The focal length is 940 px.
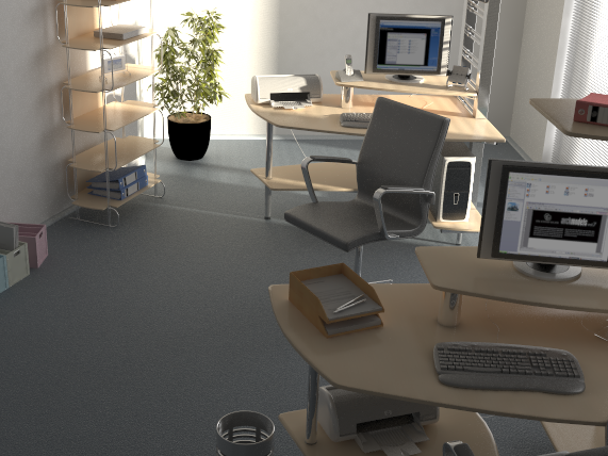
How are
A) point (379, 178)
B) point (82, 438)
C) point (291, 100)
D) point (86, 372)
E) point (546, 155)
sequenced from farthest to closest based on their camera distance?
point (546, 155) → point (291, 100) → point (379, 178) → point (86, 372) → point (82, 438)

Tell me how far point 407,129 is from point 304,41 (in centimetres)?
281

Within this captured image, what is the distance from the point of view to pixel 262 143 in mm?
7579

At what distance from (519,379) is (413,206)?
6.16 feet

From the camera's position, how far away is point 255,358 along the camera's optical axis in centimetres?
452

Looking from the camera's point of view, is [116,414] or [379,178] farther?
[379,178]

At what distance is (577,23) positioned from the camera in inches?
260

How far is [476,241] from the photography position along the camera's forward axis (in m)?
5.92

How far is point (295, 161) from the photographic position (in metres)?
7.20

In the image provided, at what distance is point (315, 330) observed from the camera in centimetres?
330

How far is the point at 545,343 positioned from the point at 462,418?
0.54 meters

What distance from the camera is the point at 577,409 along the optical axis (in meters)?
2.92

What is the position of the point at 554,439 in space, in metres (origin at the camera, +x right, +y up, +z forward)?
(0.99, -0.84, 3.79)

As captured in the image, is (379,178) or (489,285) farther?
(379,178)

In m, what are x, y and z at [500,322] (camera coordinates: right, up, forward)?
(0.71, -0.34, 3.42)

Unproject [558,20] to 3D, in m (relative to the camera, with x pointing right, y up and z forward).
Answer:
(1.81, 1.48, 6.79)

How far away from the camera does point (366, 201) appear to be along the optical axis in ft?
16.7

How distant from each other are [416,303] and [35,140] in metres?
3.05

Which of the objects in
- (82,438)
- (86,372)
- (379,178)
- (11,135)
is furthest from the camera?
(11,135)

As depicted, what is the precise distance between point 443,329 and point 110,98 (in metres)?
3.71

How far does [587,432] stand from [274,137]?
4367mm

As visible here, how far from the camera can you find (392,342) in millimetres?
3249

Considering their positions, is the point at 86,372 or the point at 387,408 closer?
the point at 387,408
